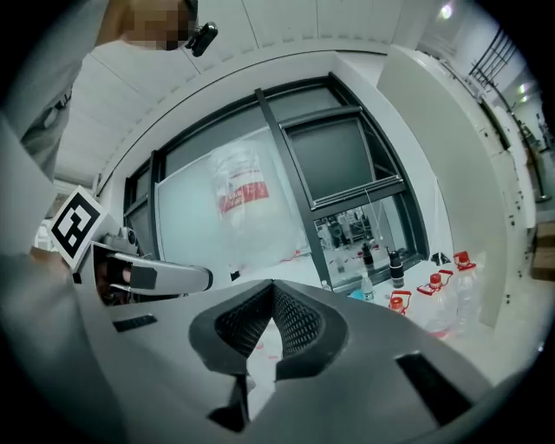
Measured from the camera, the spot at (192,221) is 1199 mm away.
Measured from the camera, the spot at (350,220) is 1010 mm away.
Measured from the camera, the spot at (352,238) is 1022 mm away.
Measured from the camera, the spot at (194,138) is 1407 mm away.
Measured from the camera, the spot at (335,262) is 1009 mm away.
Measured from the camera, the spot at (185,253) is 1189 mm away.
